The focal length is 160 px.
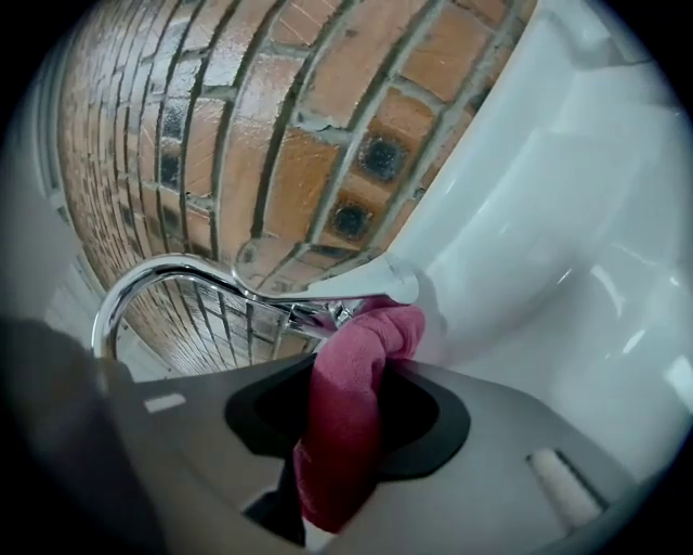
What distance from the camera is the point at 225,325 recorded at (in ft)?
1.035

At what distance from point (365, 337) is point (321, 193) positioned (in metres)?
0.129

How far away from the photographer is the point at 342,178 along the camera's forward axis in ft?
0.436

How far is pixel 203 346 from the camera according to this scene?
0.445m

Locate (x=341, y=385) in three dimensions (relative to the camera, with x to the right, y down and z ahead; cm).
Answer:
(-0.3, 4.8, 6.4)

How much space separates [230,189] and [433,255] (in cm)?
21.5

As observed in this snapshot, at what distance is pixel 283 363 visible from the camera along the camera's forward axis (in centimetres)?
7.6

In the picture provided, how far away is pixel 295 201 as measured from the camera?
148 millimetres

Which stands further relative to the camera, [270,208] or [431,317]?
[270,208]

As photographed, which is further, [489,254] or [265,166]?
[265,166]

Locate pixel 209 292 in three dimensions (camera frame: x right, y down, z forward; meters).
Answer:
(-0.256, 0.033, 0.249)

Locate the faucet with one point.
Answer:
[162,266]

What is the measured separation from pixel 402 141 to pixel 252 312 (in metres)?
0.320

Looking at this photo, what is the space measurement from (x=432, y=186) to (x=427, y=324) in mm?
120

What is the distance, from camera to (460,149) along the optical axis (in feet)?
0.327

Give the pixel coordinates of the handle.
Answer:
[357,284]

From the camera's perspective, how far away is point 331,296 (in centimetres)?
7.9

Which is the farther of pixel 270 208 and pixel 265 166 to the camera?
pixel 270 208

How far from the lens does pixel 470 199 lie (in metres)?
0.105

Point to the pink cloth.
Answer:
[353,416]
